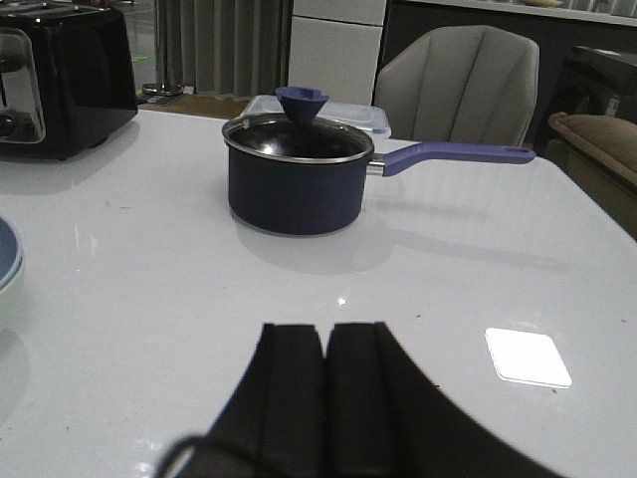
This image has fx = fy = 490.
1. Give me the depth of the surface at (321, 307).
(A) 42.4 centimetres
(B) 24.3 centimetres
A
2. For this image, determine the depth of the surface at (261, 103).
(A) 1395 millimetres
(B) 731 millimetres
B
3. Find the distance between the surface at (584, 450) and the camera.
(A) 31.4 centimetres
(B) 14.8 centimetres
A
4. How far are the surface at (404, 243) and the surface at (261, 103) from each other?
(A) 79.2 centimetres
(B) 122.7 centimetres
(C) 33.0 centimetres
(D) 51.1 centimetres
C
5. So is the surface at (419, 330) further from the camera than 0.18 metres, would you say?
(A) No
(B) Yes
B
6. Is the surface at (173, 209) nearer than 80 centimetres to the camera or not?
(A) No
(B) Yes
B
